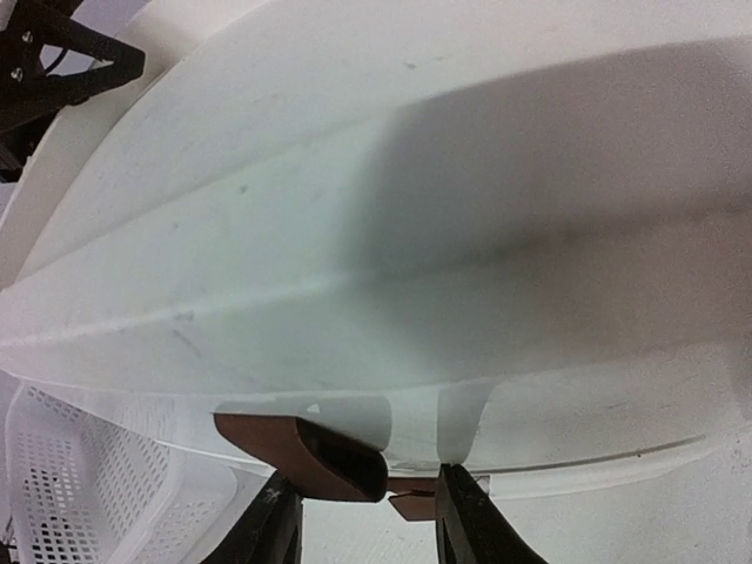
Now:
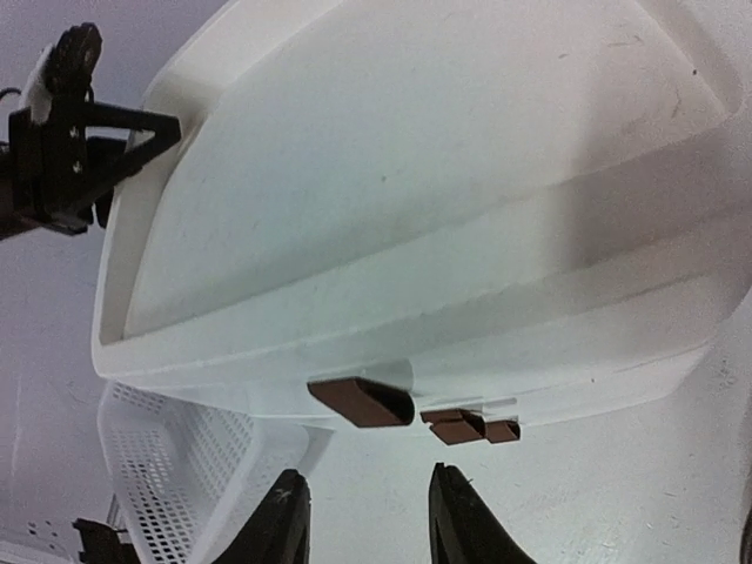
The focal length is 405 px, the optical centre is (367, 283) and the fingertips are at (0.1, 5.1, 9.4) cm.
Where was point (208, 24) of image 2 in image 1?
out of view
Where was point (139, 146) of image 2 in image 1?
[93, 70]
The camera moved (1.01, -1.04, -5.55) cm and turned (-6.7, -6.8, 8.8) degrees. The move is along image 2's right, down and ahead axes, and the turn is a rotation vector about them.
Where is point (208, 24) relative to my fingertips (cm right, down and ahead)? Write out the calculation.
Same point in image 1: out of view, so can't triangulate
Depth ~ 18.4 cm
Right of the camera ~ -9.0 cm
Down from the camera ~ -14.6 cm
From the fingertips = (right, down, depth) - fingertips = (-9.0, -14.6, 18.4) - (0.1, 5.1, 9.4) = (-9.1, -19.7, 9.0) cm
Between the fingers? no
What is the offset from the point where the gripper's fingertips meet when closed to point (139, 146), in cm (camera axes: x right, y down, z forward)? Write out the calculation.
Same point in image 1: (93, 70)
Lens distortion: too large to triangulate
Depth ~ 19.2 cm
Right of the camera ~ -12.7 cm
Down from the camera ~ -7.6 cm
From the fingertips = (right, down, depth) - fingertips = (-12.7, -7.6, 19.2) - (0.1, 5.1, 9.4) = (-12.8, -12.7, 9.8) cm
Between the fingers? no
